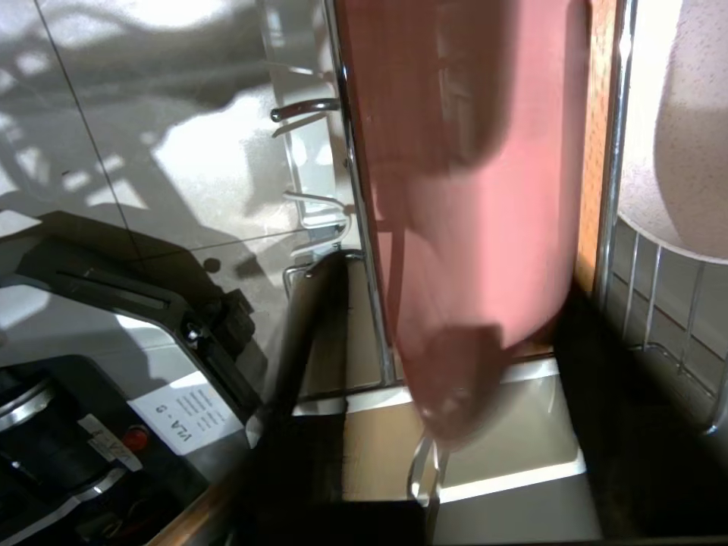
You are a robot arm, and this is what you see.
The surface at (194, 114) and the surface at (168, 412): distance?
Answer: Around 39.5 cm
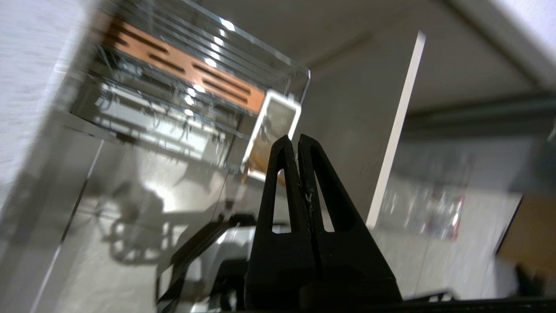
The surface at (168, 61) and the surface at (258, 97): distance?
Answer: Around 16.1 cm
